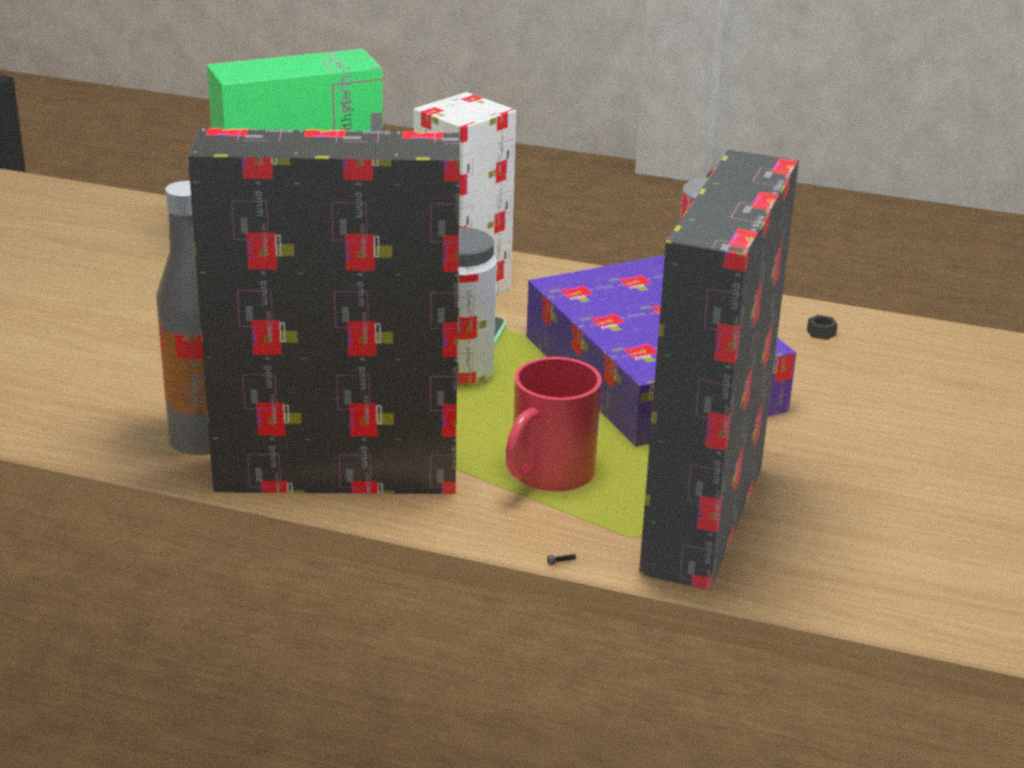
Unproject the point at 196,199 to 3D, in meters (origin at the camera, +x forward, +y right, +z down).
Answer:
(1.199, -0.233, -0.136)

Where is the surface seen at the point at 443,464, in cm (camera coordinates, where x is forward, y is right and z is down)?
(131.9, -5.6, 6.5)

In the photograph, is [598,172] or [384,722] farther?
[598,172]

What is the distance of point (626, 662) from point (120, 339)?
1.29m

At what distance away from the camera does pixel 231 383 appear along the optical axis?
127.6 cm

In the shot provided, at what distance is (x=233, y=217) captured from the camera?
120.7 centimetres

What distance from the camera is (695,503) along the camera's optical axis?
119.6cm

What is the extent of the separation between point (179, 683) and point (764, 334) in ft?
5.12

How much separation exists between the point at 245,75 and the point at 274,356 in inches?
17.19

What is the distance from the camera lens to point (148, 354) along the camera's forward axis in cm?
152.8

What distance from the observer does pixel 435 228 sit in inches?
47.86

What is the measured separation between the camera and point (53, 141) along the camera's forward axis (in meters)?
4.50

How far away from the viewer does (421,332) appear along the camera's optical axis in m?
1.26

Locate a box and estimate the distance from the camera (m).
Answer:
[328,308], 1.246 m

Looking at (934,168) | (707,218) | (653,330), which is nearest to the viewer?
(707,218)

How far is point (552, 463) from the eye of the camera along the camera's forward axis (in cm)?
132.9

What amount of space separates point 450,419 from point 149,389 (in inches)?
12.96

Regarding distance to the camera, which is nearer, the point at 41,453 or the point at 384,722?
the point at 41,453
